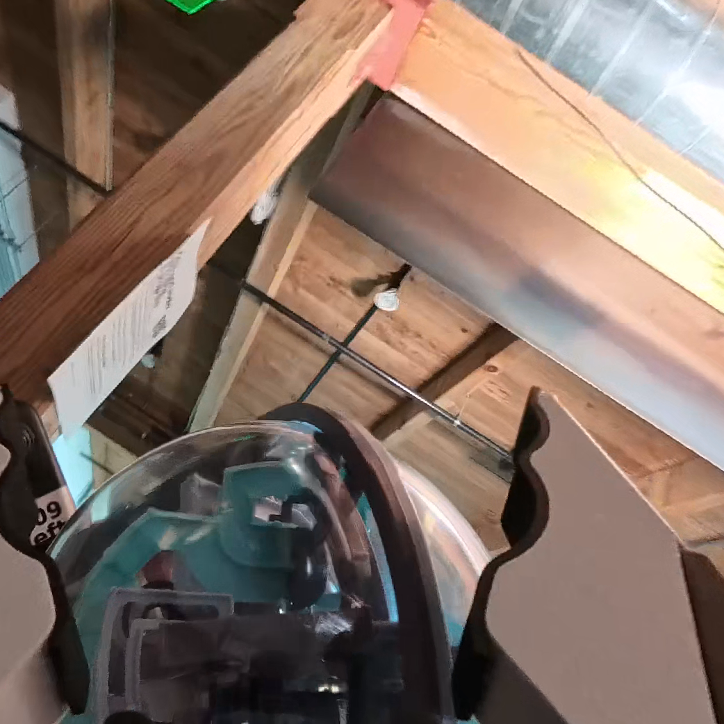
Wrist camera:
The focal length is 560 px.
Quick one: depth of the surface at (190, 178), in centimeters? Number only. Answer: 110.8
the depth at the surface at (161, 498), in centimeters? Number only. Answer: 15.7
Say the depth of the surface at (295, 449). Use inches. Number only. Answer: 6.3
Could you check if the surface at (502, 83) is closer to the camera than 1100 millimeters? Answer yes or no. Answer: no
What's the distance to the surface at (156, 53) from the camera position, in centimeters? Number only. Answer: 269.4
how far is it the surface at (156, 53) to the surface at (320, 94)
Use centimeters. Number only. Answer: 176.4
